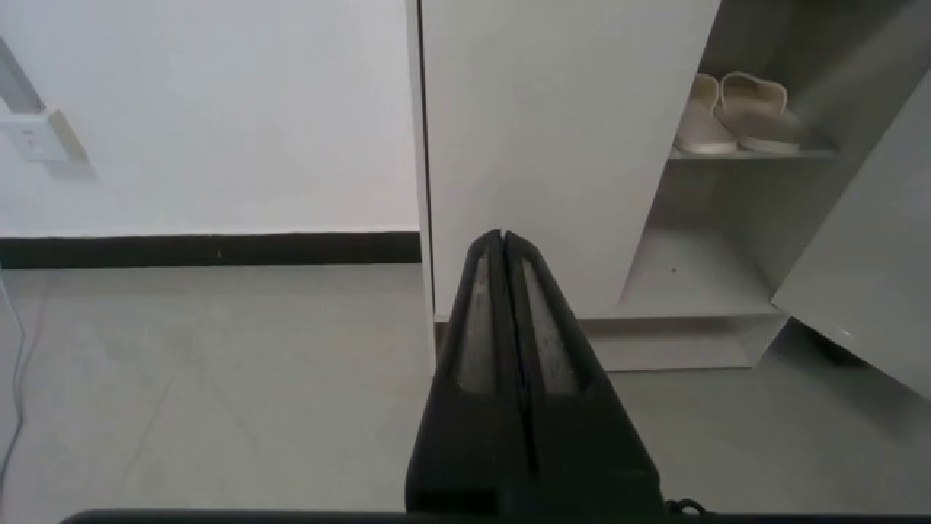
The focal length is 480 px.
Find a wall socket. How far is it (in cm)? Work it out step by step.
Position in the image: (44, 137)
Edges: (39, 113), (44, 161)
Span in the image = √((44 - 39)² + (161 - 113)²) = 48 px
Real span ≈ 6.6 cm
Distance from the camera = focal length × real span / span in the image = 480 × 6.6 / 48 = 66.0 cm
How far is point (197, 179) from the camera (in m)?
0.692
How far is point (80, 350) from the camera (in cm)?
68.6
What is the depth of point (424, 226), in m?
0.458
